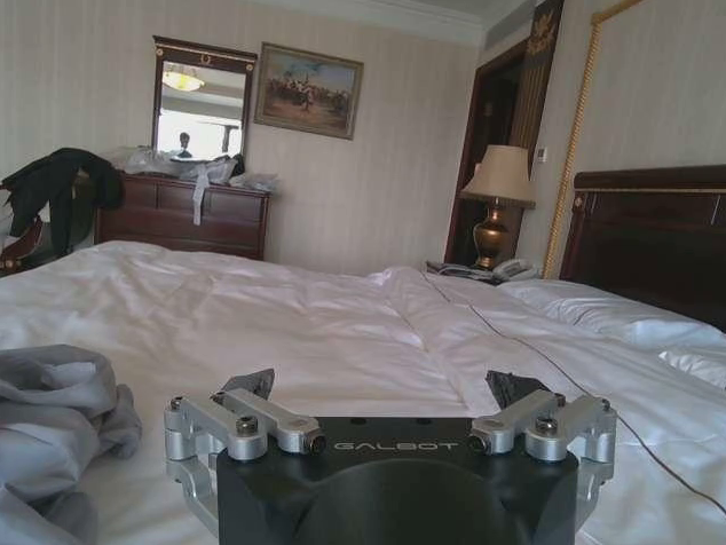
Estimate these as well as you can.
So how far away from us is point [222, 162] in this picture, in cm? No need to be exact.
I'd say 323 centimetres.
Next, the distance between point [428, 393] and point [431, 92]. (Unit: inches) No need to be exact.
Approximately 138 inches.
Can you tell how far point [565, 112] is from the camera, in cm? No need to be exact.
249 centimetres from the camera.
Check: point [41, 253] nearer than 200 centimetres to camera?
no
